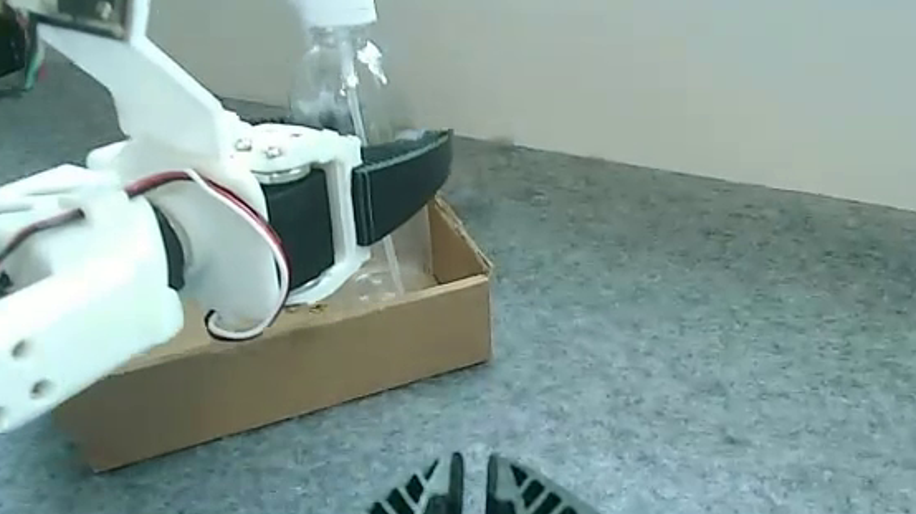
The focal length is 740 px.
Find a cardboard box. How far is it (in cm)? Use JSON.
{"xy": [194, 392], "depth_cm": 25.5}
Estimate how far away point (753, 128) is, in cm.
41.5
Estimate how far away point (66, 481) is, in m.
0.259
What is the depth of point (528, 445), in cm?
26.7
